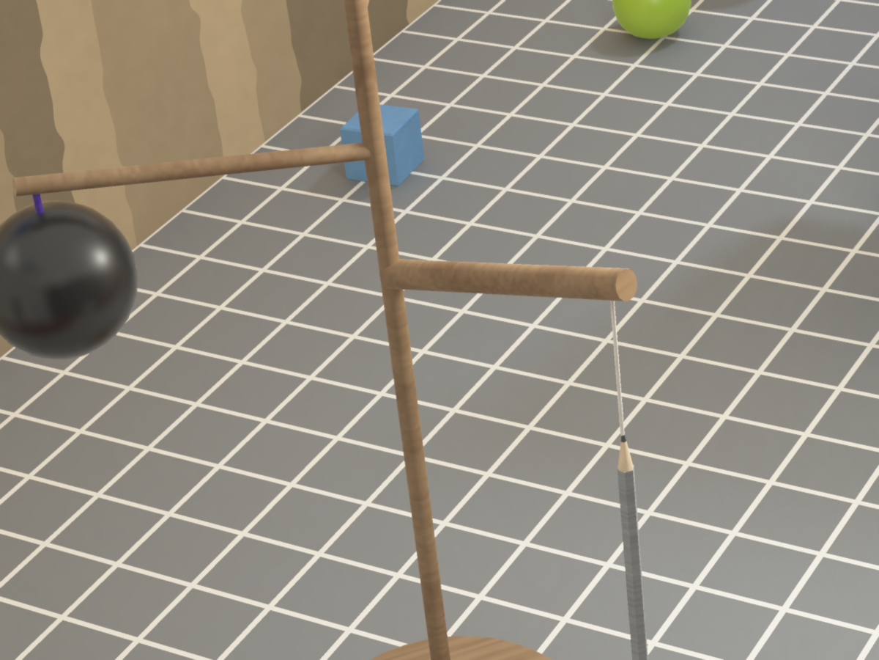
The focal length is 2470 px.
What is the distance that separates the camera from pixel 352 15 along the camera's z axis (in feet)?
3.356

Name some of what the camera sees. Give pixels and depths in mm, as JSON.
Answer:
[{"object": "ball", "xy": [64, 280], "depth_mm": 1006}]

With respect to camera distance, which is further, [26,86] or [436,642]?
[26,86]

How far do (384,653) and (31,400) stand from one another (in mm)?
375

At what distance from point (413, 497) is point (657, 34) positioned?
2.676ft

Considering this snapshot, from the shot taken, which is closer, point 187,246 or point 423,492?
point 423,492

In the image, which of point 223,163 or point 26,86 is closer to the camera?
point 223,163

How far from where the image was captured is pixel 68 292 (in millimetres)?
1007

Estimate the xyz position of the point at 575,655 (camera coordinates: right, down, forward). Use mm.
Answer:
(70, 168, 1280)

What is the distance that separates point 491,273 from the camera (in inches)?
40.95

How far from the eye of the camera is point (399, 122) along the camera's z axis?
1.732m

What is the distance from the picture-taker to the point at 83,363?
5.182ft

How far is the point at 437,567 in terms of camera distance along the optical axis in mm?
1174

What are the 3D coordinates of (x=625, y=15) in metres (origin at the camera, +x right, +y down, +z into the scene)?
(0.142, -0.239, 1.881)

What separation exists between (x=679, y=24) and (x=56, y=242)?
96.2cm

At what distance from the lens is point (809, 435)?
1.428 meters

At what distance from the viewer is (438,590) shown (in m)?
1.180

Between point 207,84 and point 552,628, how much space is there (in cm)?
59.5
